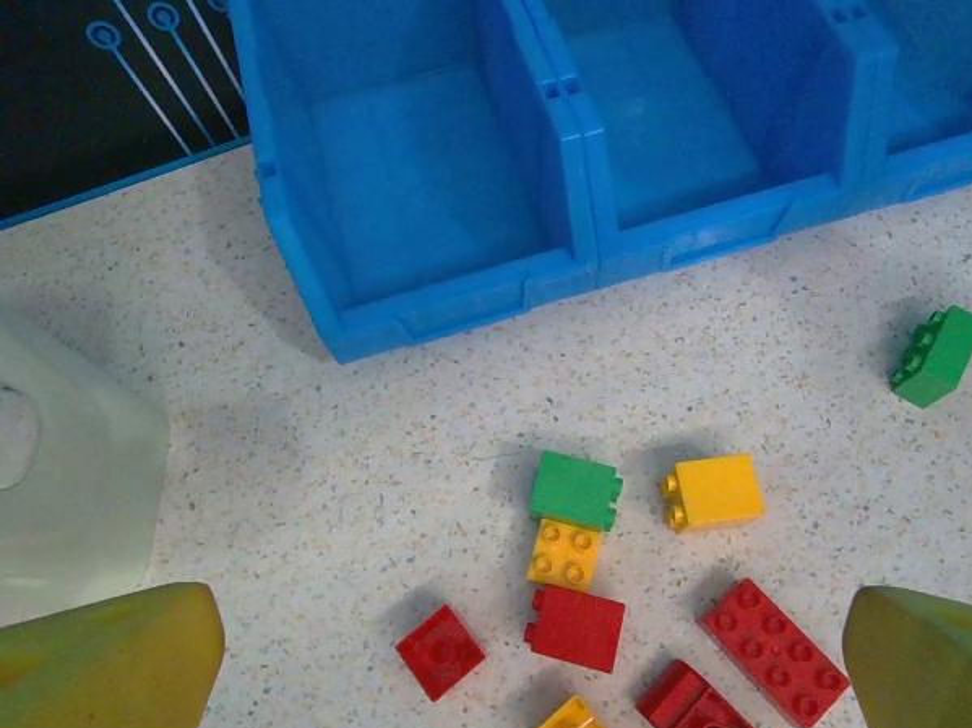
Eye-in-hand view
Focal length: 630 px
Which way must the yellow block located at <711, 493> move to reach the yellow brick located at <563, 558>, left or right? Left.
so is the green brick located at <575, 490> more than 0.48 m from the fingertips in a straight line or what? No.
